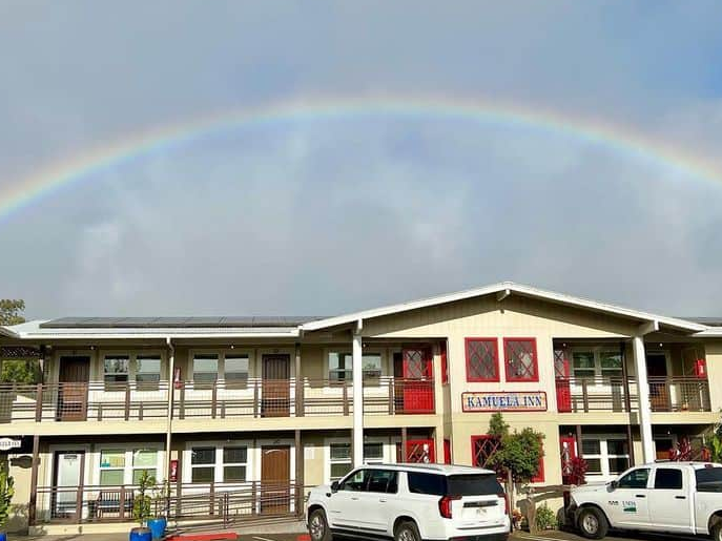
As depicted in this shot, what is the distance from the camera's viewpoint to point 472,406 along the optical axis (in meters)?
25.0

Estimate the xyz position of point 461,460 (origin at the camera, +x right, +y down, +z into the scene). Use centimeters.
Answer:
(295, 556, 2418)

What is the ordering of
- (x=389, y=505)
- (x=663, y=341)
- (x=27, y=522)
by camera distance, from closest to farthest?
(x=389, y=505), (x=27, y=522), (x=663, y=341)

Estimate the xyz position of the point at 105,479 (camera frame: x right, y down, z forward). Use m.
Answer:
(-8.06, 6.62, 26.40)

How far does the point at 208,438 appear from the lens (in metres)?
26.9

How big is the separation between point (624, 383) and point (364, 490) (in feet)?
42.9

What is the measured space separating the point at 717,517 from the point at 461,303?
34.6 feet

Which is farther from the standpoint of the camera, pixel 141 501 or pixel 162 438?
pixel 162 438

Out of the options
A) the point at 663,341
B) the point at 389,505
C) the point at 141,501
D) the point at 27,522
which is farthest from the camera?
the point at 663,341

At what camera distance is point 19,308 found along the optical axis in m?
57.5

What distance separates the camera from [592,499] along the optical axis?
2023 centimetres

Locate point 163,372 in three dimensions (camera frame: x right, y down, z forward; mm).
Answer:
(-6438, 3337, 27185)

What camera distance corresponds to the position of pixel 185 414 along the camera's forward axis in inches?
1047

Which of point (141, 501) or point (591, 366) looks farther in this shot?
point (591, 366)

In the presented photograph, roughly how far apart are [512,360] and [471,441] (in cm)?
300

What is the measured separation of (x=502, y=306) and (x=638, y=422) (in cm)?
585

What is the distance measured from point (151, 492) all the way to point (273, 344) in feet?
19.3

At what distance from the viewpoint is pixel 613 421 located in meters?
26.5

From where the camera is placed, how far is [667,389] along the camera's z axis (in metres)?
28.1

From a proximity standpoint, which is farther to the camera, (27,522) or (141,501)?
(27,522)

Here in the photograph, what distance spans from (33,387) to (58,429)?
5.78 ft

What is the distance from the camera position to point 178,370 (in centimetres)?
2713

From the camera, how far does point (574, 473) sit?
25.5 meters
